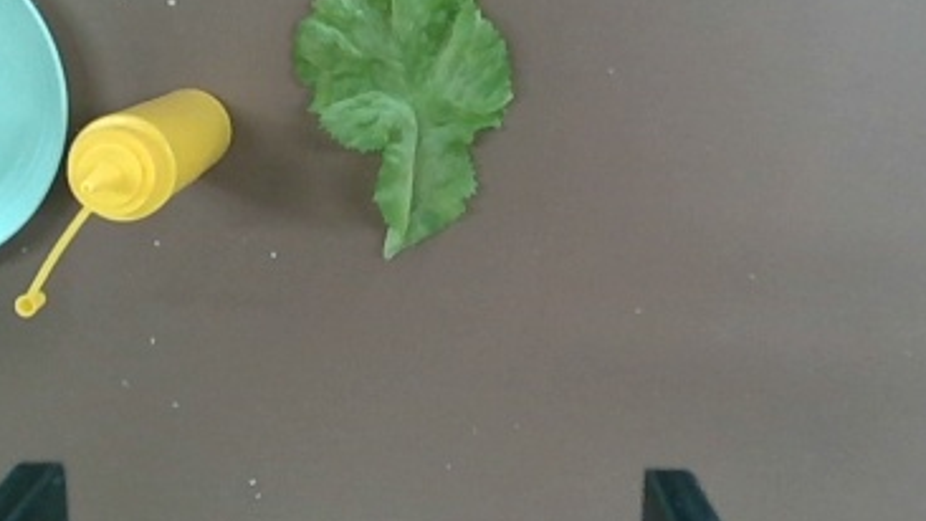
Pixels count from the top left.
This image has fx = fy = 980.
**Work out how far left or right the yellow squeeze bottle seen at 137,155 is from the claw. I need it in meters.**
0.111 left

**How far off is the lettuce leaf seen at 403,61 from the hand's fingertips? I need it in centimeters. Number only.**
40.3

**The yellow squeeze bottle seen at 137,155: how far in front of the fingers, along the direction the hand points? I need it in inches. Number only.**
10.2

